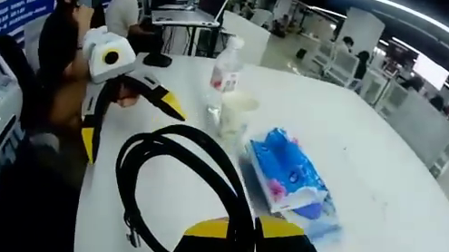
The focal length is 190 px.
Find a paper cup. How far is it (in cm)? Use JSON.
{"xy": [243, 103], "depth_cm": 37.2}
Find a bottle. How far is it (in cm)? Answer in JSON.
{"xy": [229, 64], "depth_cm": 36.7}
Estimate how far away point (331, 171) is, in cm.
39.5
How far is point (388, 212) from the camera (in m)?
0.33
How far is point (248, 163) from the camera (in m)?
0.35
